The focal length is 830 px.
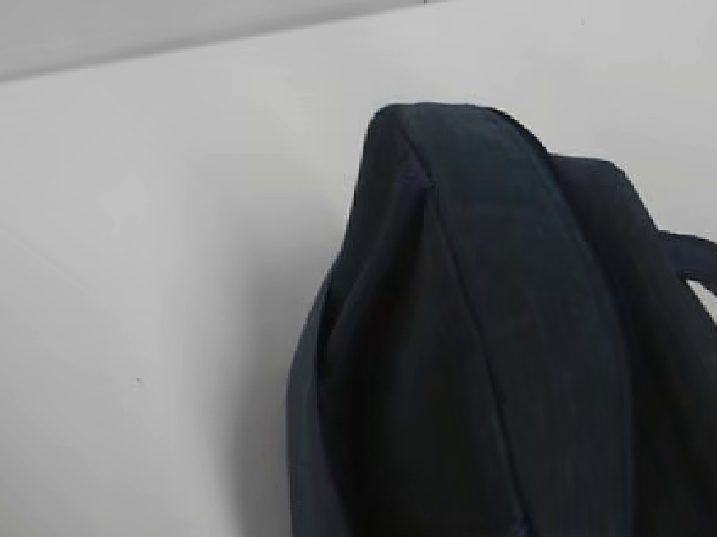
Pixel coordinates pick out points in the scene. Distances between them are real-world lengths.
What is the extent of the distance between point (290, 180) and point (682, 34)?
363mm

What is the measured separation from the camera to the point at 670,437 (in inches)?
9.03

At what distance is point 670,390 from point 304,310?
0.245 metres

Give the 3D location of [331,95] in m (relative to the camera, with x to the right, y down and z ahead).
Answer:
(-0.018, -0.113, 0.543)

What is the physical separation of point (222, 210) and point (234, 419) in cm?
12.7

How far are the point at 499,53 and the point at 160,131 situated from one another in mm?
251

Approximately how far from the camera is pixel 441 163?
26.8 centimetres

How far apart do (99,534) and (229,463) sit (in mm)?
60

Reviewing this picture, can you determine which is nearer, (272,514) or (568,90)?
(272,514)

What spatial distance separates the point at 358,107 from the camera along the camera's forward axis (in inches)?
21.29

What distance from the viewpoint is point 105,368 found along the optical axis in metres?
0.412

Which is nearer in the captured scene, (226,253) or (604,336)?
(604,336)

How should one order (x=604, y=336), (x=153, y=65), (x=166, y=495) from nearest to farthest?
(x=604, y=336) → (x=166, y=495) → (x=153, y=65)

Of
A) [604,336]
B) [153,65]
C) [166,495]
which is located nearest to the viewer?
[604,336]

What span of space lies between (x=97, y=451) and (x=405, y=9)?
0.380 meters

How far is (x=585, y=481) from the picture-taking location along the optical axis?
8.30 inches

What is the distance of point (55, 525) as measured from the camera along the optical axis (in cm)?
36.7

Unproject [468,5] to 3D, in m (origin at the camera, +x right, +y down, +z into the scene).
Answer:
(0.084, -0.200, 0.625)

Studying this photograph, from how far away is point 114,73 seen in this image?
519 millimetres

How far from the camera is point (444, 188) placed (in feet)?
0.852

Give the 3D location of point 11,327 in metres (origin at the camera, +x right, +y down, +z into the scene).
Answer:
(-0.165, 0.028, 0.417)

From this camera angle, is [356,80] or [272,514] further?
[356,80]

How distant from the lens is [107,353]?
1.366 ft
